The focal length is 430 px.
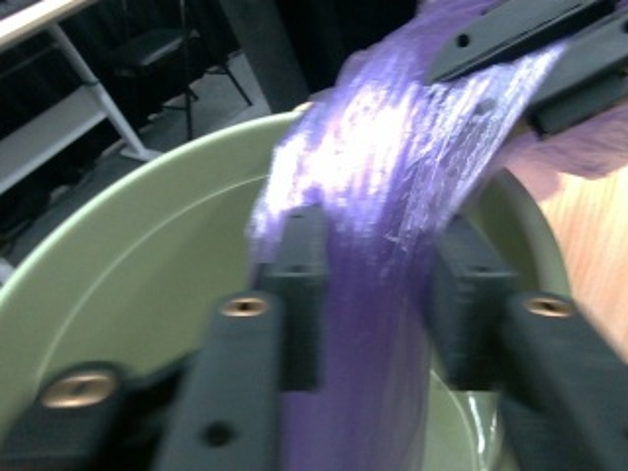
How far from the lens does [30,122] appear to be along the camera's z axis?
1.761 metres

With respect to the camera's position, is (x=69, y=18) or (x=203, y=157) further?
(x=69, y=18)

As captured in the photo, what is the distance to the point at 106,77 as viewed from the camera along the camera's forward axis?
193.8cm

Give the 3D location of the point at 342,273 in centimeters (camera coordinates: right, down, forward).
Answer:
(0.7, 0.9, 10.1)

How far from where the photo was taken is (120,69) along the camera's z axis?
1816 millimetres

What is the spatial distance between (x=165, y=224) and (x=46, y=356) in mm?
82

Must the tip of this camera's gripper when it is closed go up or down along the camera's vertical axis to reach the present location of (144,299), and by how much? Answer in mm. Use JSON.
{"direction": "down", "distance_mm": 33}

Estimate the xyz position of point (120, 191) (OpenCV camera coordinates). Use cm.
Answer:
(-9.8, -2.2, 22.1)

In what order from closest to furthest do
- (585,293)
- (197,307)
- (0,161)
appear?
(197,307) → (585,293) → (0,161)

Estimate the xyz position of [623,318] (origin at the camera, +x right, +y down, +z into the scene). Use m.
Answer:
(0.223, 0.060, 0.292)

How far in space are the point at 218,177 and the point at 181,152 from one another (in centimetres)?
2.3

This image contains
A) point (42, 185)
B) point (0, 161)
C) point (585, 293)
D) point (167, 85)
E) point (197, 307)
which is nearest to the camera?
point (197, 307)

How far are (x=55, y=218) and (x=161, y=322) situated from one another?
1948 mm

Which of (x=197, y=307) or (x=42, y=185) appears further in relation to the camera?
(x=42, y=185)

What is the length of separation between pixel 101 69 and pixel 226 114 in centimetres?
55.9

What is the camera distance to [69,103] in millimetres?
1849

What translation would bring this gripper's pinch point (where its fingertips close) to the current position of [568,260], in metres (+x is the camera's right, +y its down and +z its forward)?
(0.193, 0.018, 0.226)

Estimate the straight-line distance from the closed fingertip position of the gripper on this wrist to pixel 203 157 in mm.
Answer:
149

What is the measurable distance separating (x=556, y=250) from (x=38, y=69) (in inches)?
86.55

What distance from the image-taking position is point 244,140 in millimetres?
230

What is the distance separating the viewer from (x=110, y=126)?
2.143 metres

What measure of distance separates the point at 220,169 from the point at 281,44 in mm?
1296

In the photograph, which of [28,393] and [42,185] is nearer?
[28,393]

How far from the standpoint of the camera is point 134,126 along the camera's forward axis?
6.956 ft

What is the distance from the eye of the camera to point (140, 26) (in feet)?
6.729

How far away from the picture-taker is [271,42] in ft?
4.519

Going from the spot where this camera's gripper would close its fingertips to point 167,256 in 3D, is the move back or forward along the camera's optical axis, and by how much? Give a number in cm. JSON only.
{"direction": "forward", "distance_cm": 13.1}
